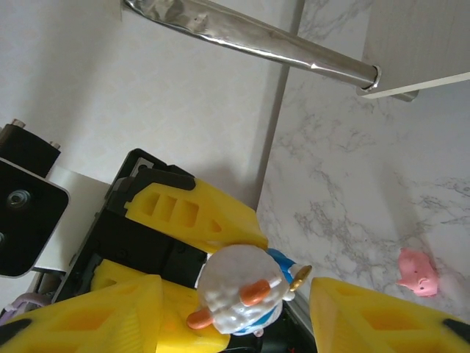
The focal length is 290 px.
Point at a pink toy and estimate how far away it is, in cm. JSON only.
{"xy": [416, 272], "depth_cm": 28.9}
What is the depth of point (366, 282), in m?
0.373
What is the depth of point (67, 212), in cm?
14.6
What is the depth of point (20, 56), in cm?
55.1
